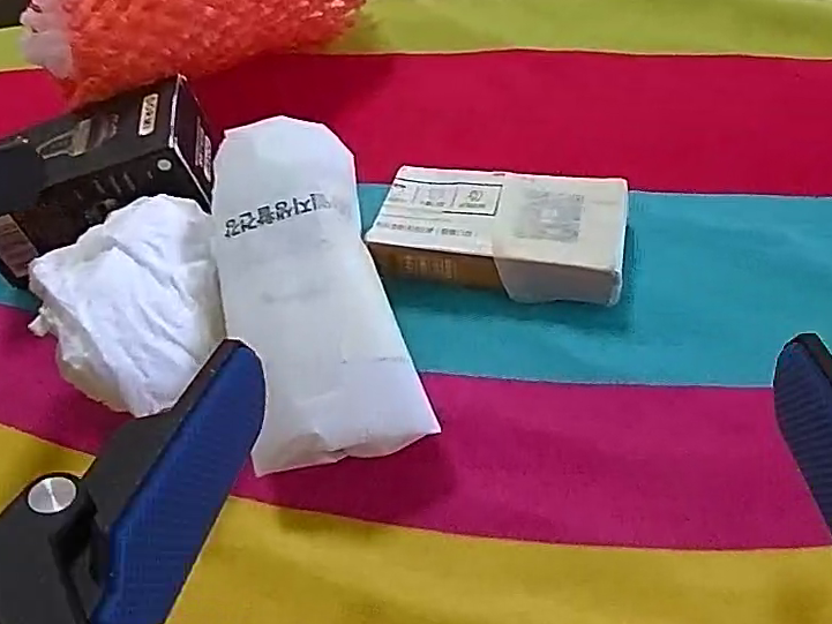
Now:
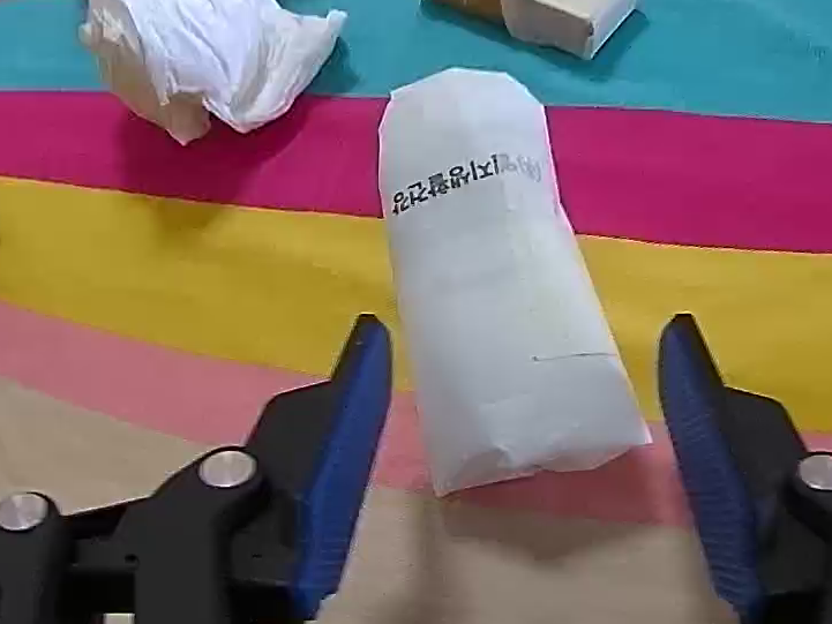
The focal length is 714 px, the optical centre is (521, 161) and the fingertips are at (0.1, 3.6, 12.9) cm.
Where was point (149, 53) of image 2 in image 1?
[120, 376]
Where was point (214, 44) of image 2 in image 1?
[188, 345]
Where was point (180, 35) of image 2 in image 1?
[150, 347]
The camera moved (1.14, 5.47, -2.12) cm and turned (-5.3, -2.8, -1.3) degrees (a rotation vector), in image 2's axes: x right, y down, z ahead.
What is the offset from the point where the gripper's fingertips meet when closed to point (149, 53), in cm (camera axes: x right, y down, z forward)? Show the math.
In image 1: (120, 376)
Lens distortion: too large to triangulate
Depth ≈ 16.3 cm
Right of the camera ≈ -9.5 cm
Down from the camera ≈ -2.8 cm
Offset = (right, down, depth) − fingertips = (-9.5, -2.8, 16.3) − (0.1, 3.6, 12.9) = (-9.6, -6.4, 3.4) cm
Between the fingers? no
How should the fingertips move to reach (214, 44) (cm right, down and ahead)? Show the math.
In image 1: (188, 345)
Lens distortion: too large to triangulate
Depth ≈ 18.0 cm
Right of the camera ≈ -8.4 cm
Down from the camera ≈ -3.2 cm
Offset = (right, down, depth) − fingertips = (-8.4, -3.2, 18.0) − (0.1, 3.6, 12.9) = (-8.5, -6.8, 5.1) cm
Between the fingers? no
